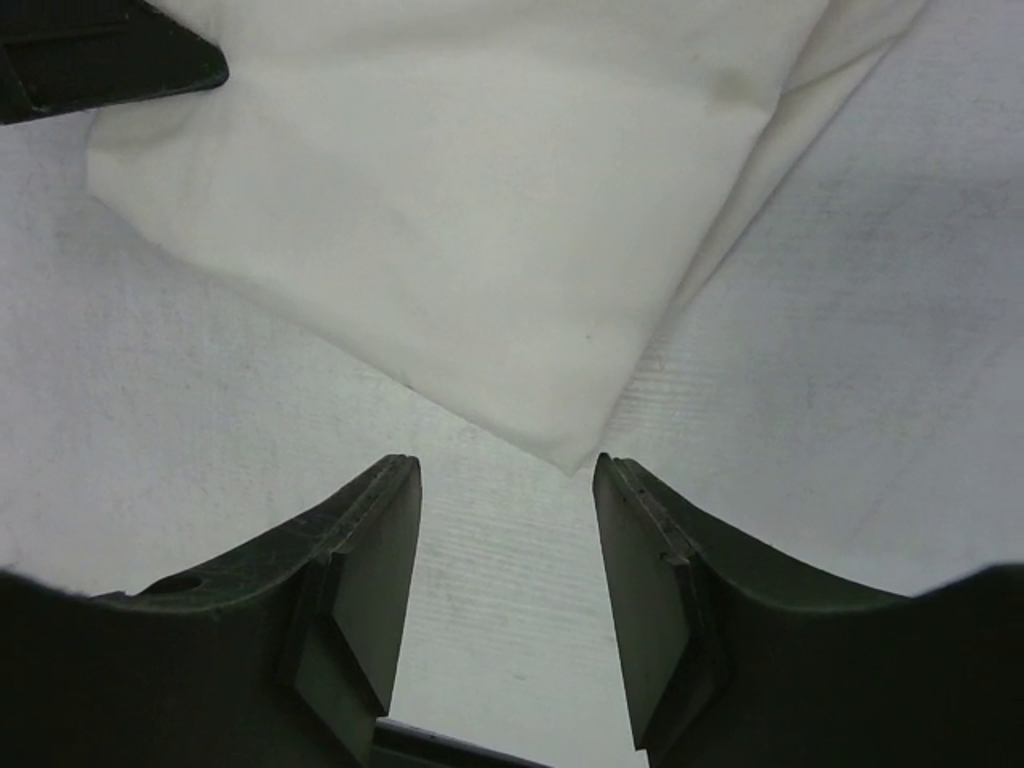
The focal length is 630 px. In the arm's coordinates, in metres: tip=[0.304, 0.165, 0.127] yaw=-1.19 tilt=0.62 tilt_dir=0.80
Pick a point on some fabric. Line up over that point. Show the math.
Fabric: pixel (477, 191)
Going straight down, the gripper lands at: (581, 341)
Offset right in the image ~ -0.044 m
Offset up in the image ~ 0.060 m
Image right, in the arm's axes = (cos(yaw), sin(yaw)) = (cos(-1.19), sin(-1.19)) = (0.372, -0.928)
Image up, in the arm's axes = (-sin(yaw), cos(yaw)) = (0.928, 0.372)
Move = offset right * image right + offset up * image up = -0.044 * (0.372, -0.928) + 0.060 * (0.928, 0.372) = (0.039, 0.063) m
New position = tip + move = (0.304, 0.165) + (0.039, 0.063) = (0.343, 0.228) m
Distance to move = sqrt(0.039**2 + 0.063**2) = 0.074 m
Lined up to begin with (within 0.02 m)? 0.074 >= 0.02, so no
